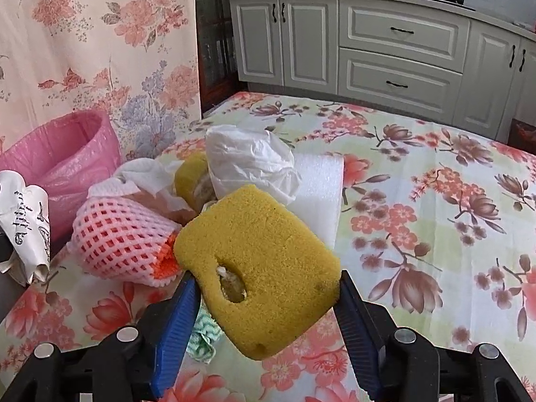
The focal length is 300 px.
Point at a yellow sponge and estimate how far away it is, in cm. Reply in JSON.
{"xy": [249, 236], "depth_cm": 11.9}
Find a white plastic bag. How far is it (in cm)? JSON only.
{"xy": [240, 156], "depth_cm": 20.7}
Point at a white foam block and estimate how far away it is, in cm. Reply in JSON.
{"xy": [318, 197], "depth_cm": 23.4}
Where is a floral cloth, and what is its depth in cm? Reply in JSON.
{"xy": [478, 240], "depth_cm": 25.4}
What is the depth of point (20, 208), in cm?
14.6
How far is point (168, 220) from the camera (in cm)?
24.1
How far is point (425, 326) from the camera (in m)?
0.201
